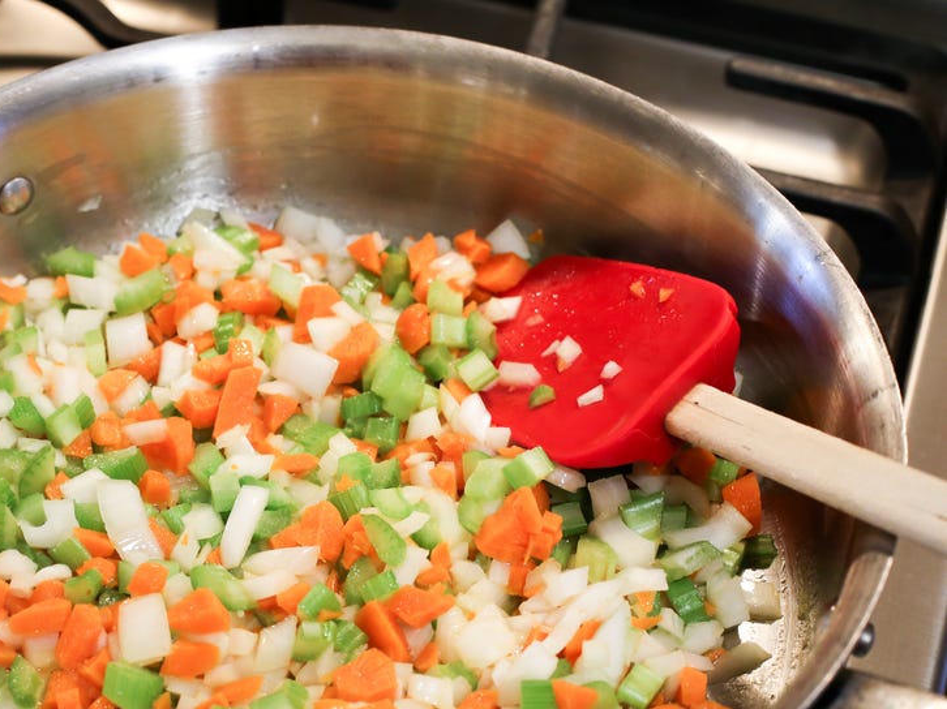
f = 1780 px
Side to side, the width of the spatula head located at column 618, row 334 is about 58 millimeters.
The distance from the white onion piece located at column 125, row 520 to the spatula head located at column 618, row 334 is 137 millimeters.
